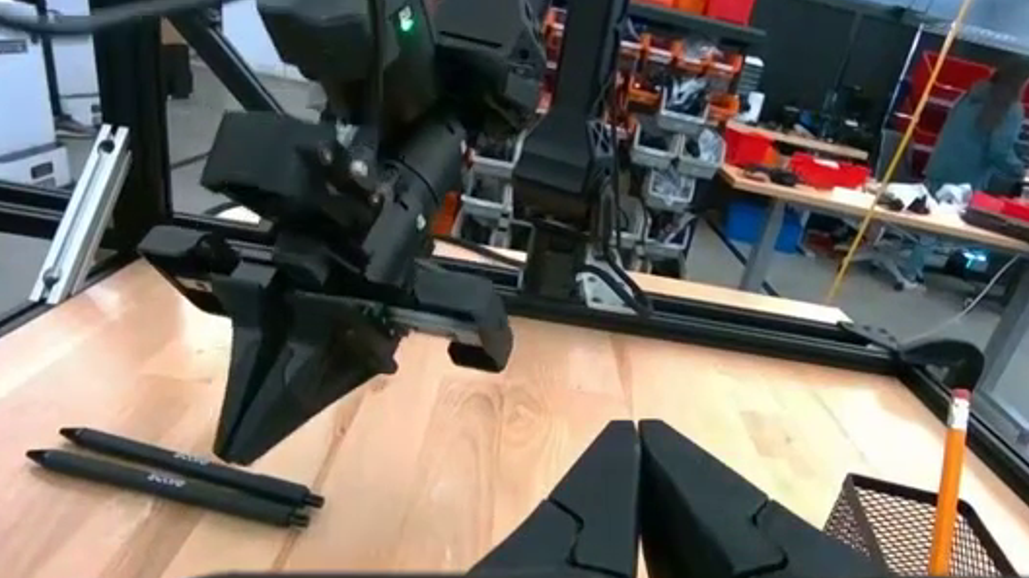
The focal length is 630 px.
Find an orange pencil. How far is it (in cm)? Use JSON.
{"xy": [956, 442], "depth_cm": 25.7}
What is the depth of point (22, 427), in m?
0.332
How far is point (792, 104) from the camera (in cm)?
410.1
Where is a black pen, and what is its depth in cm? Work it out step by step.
Location: (156, 483)
Edges: (28, 453), (307, 520)
Apparent span = √((307 − 28)² + (520 − 453)²) = 287 px
Physical span ≈ 14.4 cm
Depth = focal length × physical span ÷ apparent span = 630 × 14.4 ÷ 287 = 31.6 cm
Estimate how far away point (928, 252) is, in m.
4.021
